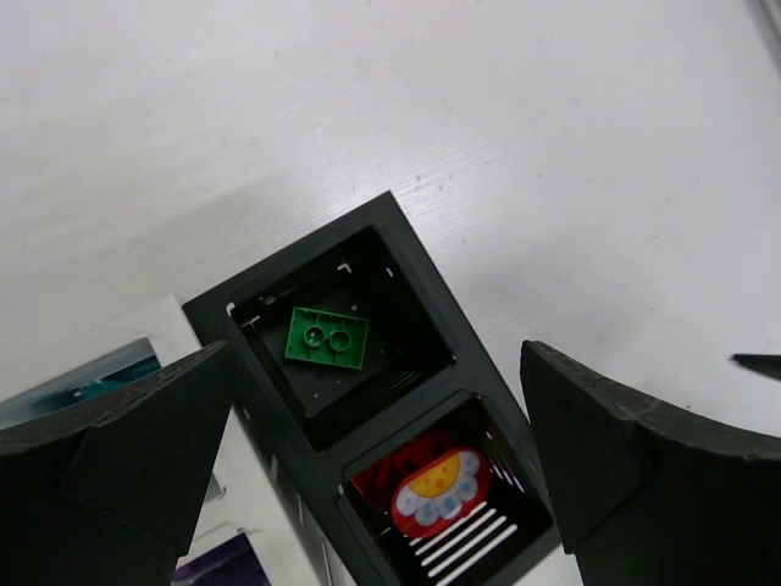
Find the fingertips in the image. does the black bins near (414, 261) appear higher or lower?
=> higher
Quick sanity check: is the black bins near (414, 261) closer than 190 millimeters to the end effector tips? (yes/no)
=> yes
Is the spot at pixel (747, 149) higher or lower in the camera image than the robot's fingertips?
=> higher
